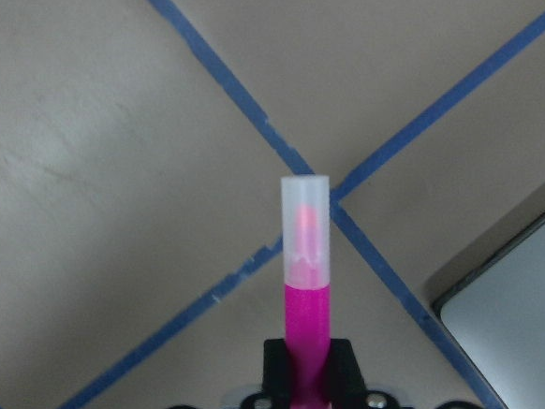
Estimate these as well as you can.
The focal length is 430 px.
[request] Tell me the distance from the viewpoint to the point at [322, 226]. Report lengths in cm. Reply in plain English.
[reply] The point at [322, 226] appears at a camera distance of 14.2 cm.
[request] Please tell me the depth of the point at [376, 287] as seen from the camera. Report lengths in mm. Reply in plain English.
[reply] The point at [376, 287] lies at roughly 278 mm from the camera.
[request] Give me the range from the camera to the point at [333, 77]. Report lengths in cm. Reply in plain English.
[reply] The point at [333, 77] has a depth from the camera of 25.5 cm.
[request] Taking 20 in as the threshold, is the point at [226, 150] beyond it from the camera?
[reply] No
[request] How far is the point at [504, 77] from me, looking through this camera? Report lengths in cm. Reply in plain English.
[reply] In this image, the depth of the point at [504, 77] is roughly 26.7 cm.
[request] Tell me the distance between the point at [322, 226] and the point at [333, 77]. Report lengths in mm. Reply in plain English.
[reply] The distance from the point at [322, 226] to the point at [333, 77] is 140 mm.
